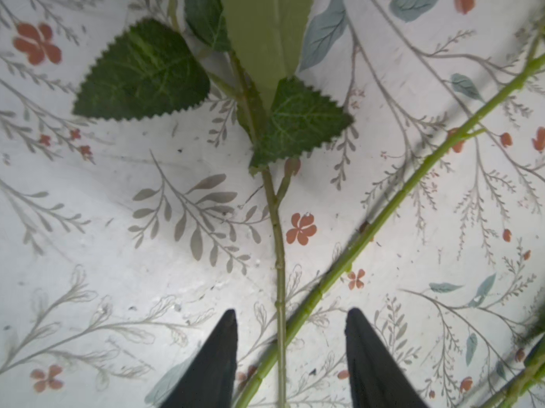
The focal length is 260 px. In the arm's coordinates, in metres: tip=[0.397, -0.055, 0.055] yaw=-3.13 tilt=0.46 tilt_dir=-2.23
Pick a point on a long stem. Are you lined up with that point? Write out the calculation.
Long stem: pixel (344, 264)
Where the gripper would land: (265, 272)
Error right in the picture: about 0.042 m
Error up in the picture: about 0.001 m
Picture right, in the arm's axes = (cos(yaw), sin(yaw)) = (cos(-3.13), sin(-3.13)) = (-1.000, -0.012)
Picture up, in the arm's axes = (-sin(yaw), cos(yaw)) = (0.012, -1.000)
Move = error right * picture right + error up * picture up = 0.042 * (-1.000, -0.012) + 0.001 * (0.012, -1.000) = (-0.042, -0.002) m
New position = tip + move = (0.397, -0.055) + (-0.042, -0.002) = (0.355, -0.057) m
Length of the move = sqrt((-0.042)^2 + (-0.002)^2) = 0.042 m
Lined up (within 0.02 m)? 0.042 >= 0.02, so no
